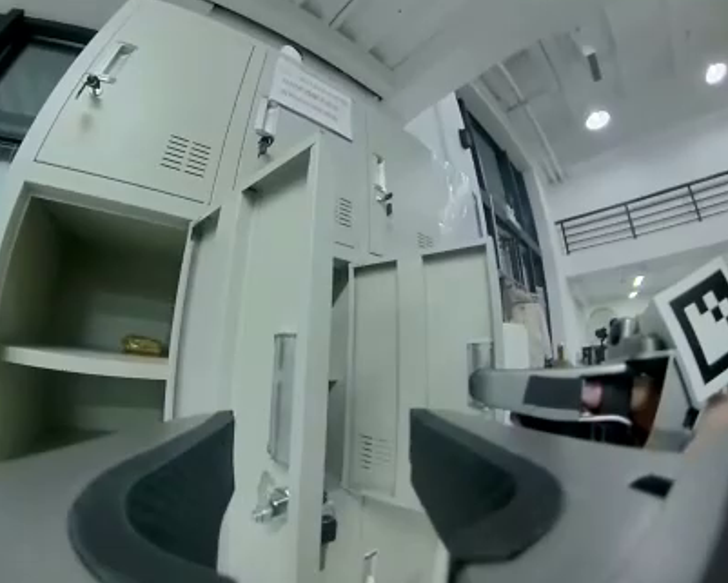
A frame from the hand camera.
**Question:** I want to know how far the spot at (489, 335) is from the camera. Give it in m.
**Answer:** Roughly 0.385 m.

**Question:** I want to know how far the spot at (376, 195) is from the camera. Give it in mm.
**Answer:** Roughly 615 mm.

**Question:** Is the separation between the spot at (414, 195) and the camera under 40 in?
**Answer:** Yes.

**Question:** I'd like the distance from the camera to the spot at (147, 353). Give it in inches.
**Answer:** Roughly 19.9 in.

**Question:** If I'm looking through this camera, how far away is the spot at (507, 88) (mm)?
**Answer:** Roughly 3609 mm.

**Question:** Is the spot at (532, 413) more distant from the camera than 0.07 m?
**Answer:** Yes.

